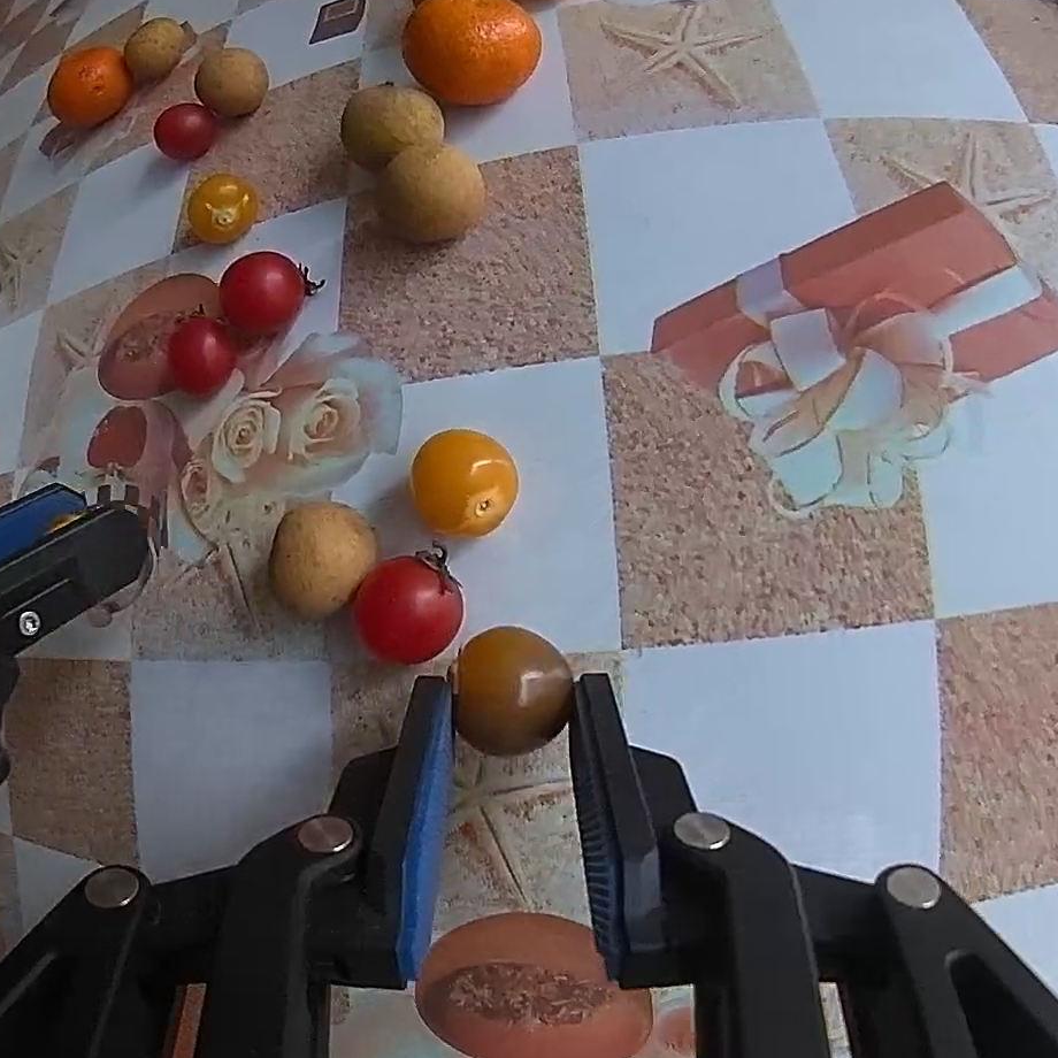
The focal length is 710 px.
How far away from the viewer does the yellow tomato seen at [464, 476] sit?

13.8 centimeters.

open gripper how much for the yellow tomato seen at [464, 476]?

2.2 centimeters.

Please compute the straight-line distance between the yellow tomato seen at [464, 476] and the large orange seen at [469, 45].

11.4 centimeters.

